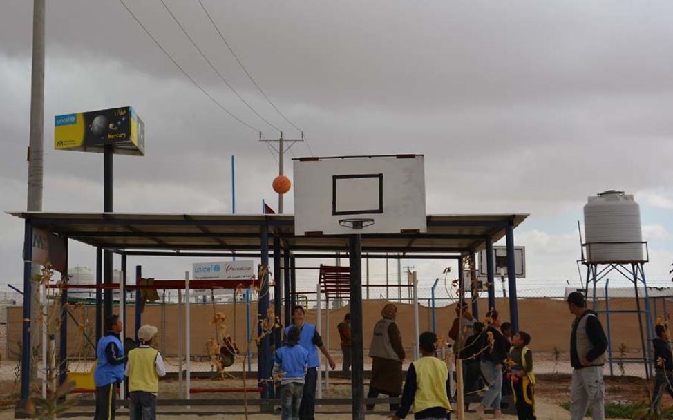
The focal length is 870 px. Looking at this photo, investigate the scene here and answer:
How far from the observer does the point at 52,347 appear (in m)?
6.98

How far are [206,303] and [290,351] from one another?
2079 cm

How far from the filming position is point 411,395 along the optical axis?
7.33m

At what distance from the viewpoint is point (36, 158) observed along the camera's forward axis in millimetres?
18547

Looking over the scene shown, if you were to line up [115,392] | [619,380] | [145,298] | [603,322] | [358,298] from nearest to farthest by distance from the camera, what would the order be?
[358,298] → [115,392] → [145,298] → [619,380] → [603,322]

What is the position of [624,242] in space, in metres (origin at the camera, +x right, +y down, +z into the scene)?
(6.78, 0.76, 20.34)

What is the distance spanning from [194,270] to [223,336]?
31.2 meters

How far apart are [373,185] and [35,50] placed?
40.0 ft

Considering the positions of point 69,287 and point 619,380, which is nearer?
point 69,287

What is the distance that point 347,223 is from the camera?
972 centimetres

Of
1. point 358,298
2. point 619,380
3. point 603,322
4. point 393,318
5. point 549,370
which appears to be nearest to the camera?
point 358,298

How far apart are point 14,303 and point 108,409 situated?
119ft

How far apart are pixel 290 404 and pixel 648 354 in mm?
12621

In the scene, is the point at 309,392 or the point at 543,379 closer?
the point at 309,392

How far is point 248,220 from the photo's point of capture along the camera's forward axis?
14.4 m

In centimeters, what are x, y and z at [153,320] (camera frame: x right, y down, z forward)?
(-666, 401, 3152)

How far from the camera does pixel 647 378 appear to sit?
1688 cm

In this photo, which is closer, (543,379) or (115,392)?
(115,392)

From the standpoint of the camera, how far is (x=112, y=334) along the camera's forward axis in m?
10.7

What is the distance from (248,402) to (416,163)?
19.8 ft

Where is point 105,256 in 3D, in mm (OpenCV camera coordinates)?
(-5226, 1055, 19562)

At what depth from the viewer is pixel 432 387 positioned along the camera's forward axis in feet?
24.1

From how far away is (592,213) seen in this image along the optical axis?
67.7ft
